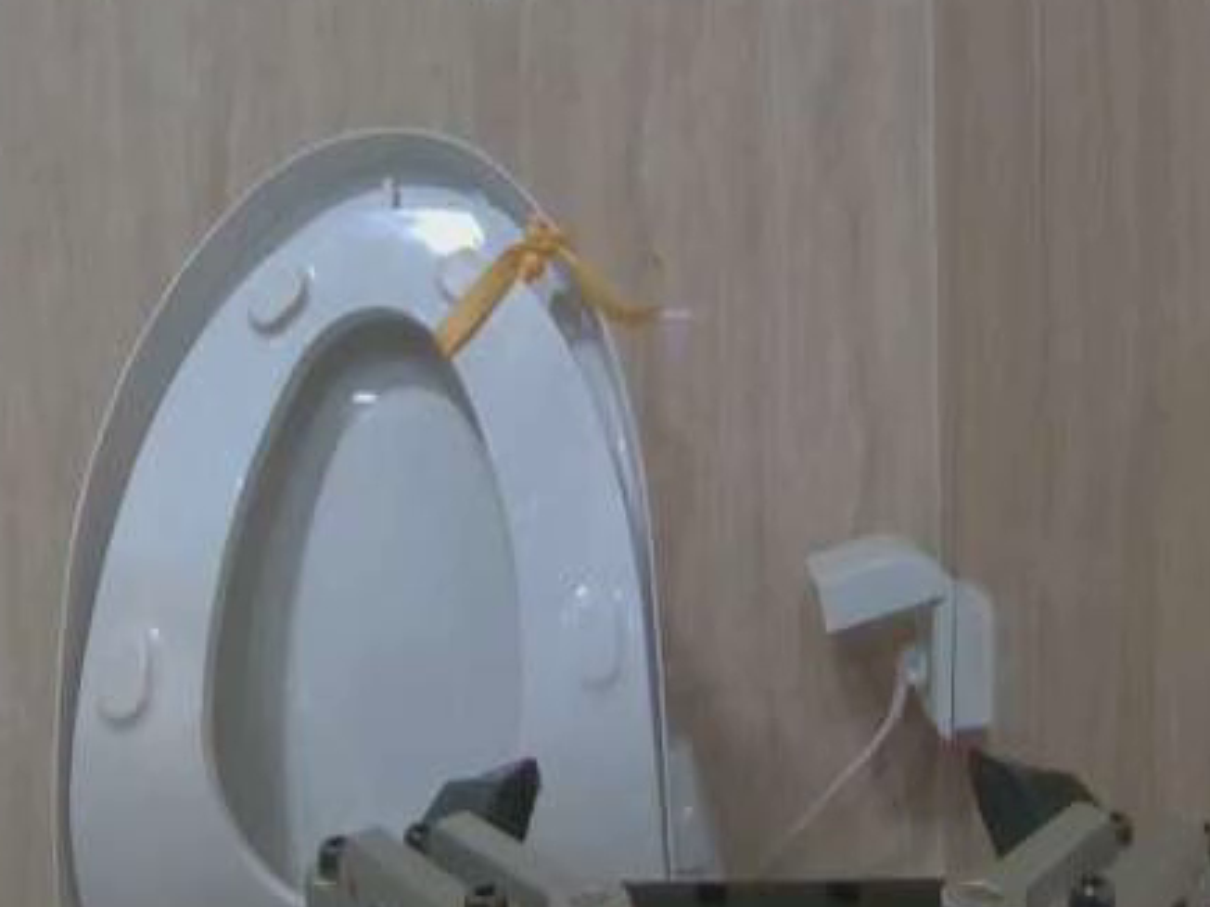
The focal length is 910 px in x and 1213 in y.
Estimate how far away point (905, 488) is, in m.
0.94
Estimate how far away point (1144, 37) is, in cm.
53.7
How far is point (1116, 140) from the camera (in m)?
0.57
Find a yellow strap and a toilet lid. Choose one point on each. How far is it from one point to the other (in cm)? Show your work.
Yellow strap: at (543, 246), depth ≈ 60.4 cm
Toilet lid: at (360, 580), depth ≈ 62.5 cm
Offset across the image ≈ 21.4 cm
Depth offset = 62.5 - 60.4 = 2.1 cm
Distance = √(offset across the image² + depth offset²) = √(21.4² + 2.1²) = 21.5 cm
